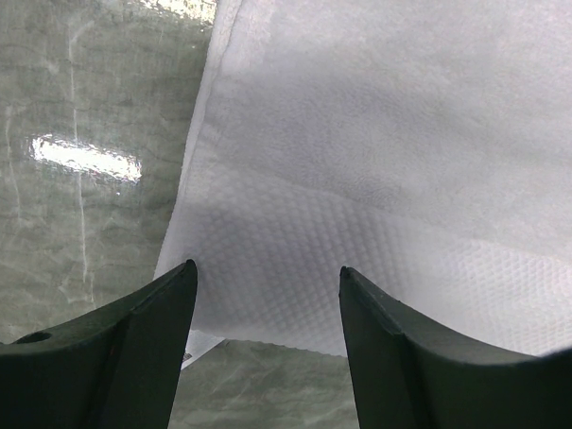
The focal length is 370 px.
does the gripper need to shift right to line up with the white towel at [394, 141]
Yes or no?
Yes

I need the approach-axis distance from the fingertips to the white towel.
0.037m

